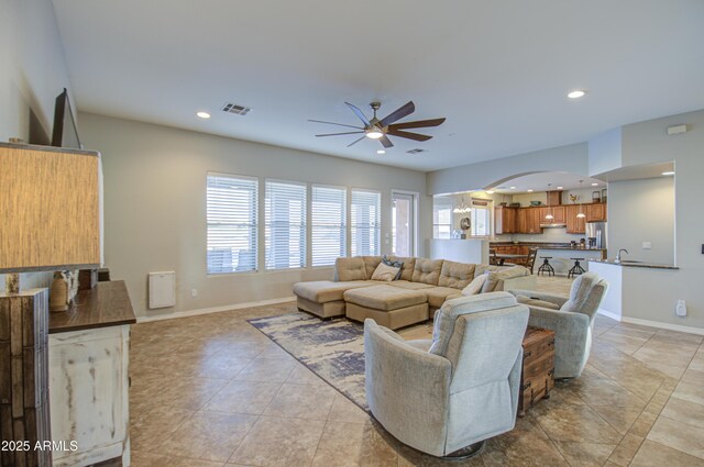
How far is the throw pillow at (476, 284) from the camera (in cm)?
416.0
